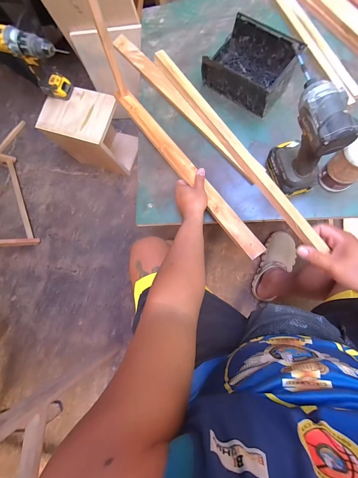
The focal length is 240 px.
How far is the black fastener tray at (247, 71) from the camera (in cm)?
57.4
